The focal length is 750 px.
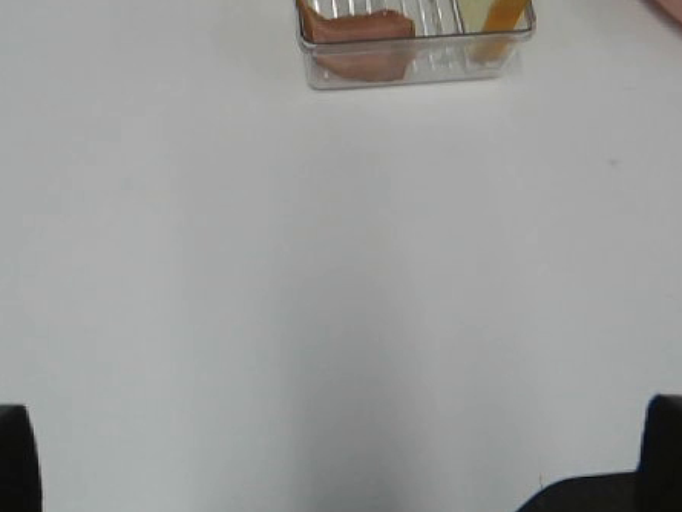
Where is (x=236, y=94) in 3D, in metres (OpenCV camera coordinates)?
(-0.062, -0.096, 0.448)

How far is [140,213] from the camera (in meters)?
0.415

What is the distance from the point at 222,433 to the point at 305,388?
4.6cm

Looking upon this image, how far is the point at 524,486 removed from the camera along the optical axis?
37.4cm

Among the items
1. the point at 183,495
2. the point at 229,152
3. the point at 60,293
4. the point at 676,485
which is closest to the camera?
the point at 676,485

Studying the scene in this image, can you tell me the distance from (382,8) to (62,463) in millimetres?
322

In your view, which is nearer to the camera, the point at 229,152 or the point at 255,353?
the point at 255,353

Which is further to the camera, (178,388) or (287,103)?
(287,103)

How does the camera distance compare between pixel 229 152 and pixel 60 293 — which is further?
pixel 229 152

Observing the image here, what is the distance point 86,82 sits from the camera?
1.458ft

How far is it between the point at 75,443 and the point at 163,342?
2.48 inches

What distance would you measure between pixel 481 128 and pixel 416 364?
0.492ft

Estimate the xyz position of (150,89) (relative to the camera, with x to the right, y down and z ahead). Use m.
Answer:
(-0.112, -0.098, 0.445)

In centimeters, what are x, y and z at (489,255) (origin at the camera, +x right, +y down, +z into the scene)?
(8.2, 0.0, 41.7)

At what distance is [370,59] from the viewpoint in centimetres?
43.3

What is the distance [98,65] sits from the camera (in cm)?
45.0

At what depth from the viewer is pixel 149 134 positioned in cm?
43.4

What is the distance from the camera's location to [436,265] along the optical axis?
41.3 cm

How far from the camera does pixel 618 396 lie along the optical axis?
1.289 ft

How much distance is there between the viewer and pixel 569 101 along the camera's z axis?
459 millimetres

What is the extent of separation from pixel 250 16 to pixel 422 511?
0.306 meters

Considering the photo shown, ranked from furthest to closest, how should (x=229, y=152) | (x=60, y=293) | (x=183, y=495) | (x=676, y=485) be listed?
(x=229, y=152) → (x=60, y=293) → (x=183, y=495) → (x=676, y=485)

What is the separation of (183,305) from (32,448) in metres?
0.281
